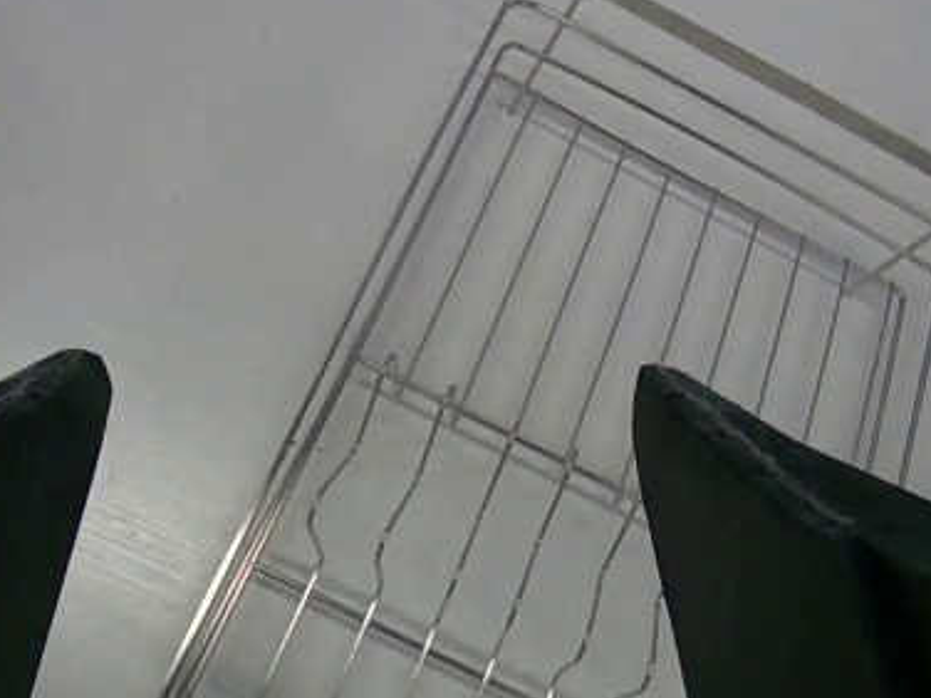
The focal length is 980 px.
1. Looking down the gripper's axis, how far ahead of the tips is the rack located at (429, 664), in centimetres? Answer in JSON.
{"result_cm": 6.4}
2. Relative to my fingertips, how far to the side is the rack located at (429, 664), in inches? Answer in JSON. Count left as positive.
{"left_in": -0.7}
